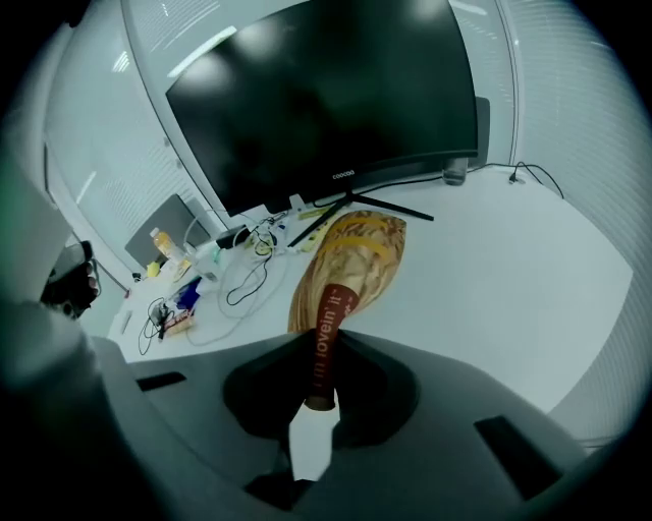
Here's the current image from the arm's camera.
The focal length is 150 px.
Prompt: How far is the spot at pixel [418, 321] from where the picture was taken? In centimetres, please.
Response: ~17 cm

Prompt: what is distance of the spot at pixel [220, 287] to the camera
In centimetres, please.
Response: ~33 cm

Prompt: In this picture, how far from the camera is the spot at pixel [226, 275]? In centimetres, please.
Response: ~34 cm

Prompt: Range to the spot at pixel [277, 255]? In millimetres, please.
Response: ~348 mm

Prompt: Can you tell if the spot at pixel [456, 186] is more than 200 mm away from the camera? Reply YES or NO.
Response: YES

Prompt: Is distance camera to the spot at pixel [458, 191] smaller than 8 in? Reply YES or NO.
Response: NO

